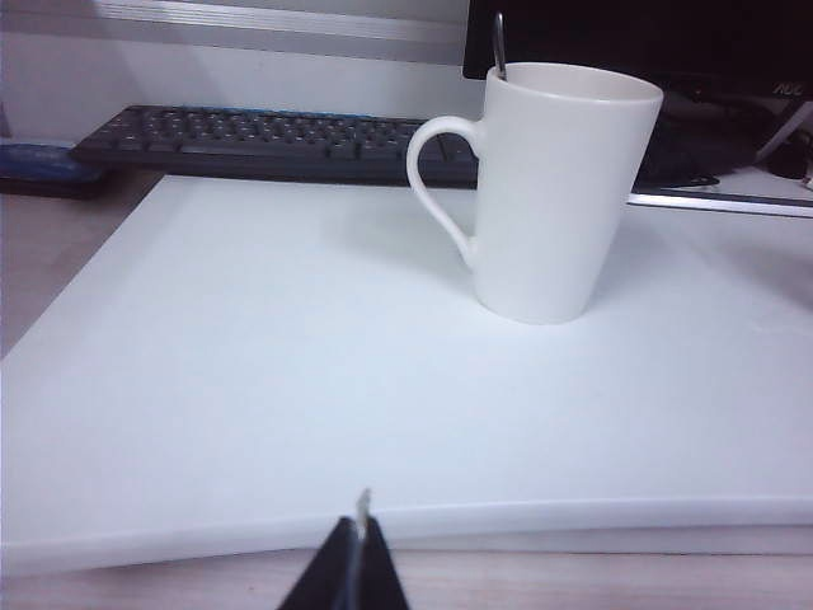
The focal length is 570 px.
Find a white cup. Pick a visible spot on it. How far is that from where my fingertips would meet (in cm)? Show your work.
Where the fingertips would meet: at (360, 537), depth ≈ 9.5 cm
White cup: at (559, 191), depth ≈ 27.6 cm
Forward = object depth - fingertip depth = 27.6 - 9.5 = 18.1 cm
Right of the fingertips ≈ 7.7 cm
Down from the fingertips ≈ -9.3 cm
Total distance = √(forward² + right² + down²) = √(18.1² + 7.7² + (-9.3)²) = 21.8 cm
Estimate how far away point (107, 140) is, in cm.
45.3
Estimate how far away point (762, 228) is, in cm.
46.3
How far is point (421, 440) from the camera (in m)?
0.24
